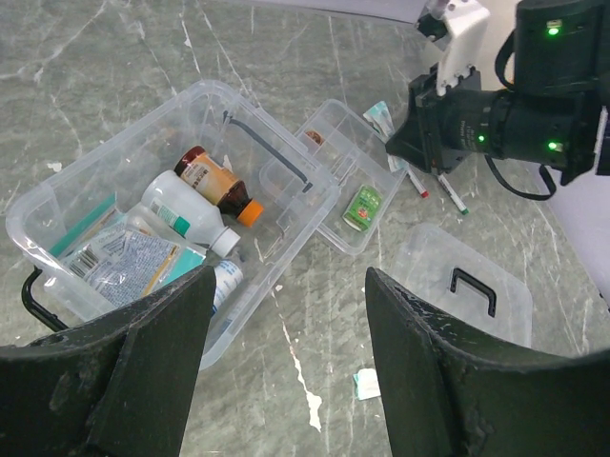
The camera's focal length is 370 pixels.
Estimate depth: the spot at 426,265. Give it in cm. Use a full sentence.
The camera is separated from the spot at 426,265 by 51.9 centimetres.
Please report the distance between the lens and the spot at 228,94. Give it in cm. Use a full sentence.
Measured from the camera, the spot at 228,94 is 34.3 centimetres away.
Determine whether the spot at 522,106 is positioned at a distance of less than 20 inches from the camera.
yes
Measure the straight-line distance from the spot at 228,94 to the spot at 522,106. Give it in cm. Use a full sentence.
The direct distance between the spot at 228,94 and the spot at 522,106 works out to 25.2 centimetres.
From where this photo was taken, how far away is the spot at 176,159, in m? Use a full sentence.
Along the camera's viewing axis, the spot at 176,159 is 0.397 metres out.
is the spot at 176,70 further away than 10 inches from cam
yes
